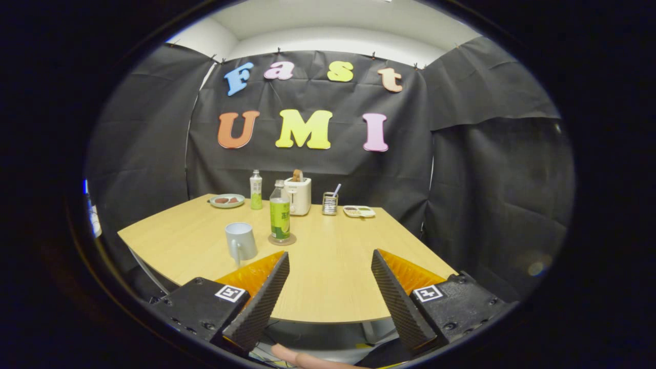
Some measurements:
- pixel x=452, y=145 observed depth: 31in
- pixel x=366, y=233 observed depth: 24in
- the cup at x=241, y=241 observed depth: 14in
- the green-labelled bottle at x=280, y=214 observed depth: 19in
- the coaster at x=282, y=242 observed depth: 19in
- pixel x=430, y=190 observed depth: 40in
